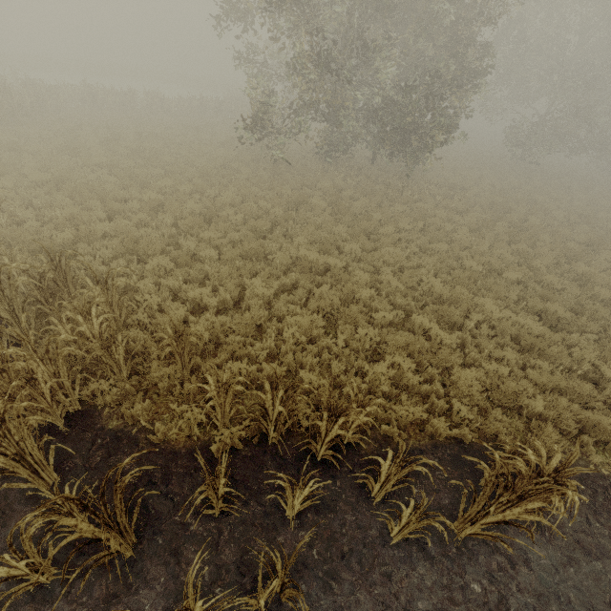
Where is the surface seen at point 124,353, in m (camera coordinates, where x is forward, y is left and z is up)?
(5.18, 3.07, -0.82)

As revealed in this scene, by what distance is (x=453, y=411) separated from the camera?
5785 millimetres

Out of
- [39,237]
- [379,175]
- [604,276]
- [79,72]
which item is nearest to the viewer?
[39,237]

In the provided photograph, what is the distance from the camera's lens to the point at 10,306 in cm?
529

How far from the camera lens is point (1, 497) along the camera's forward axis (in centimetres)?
400

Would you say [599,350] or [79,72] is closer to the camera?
[599,350]

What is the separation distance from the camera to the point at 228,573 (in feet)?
12.2

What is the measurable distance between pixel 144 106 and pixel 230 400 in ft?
102

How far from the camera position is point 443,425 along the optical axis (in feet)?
18.0

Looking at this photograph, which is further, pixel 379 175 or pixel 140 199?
pixel 379 175

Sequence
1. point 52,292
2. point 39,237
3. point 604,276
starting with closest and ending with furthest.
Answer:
point 52,292
point 39,237
point 604,276

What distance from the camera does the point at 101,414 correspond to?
16.5 feet

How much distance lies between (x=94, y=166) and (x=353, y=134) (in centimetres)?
1290

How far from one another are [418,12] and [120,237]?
60.8ft

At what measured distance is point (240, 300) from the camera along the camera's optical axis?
312 inches

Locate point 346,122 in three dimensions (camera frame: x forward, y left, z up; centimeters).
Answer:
(1585, -211, 949)

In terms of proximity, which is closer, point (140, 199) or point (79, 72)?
point (140, 199)

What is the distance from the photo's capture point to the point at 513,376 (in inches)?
271

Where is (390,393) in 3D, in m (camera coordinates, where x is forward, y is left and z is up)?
(6.09, -1.70, -1.76)

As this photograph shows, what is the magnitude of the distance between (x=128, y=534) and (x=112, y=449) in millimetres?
1428

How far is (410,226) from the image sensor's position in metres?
12.5

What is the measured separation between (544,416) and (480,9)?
18860 millimetres

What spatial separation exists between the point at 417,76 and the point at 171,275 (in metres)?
14.4
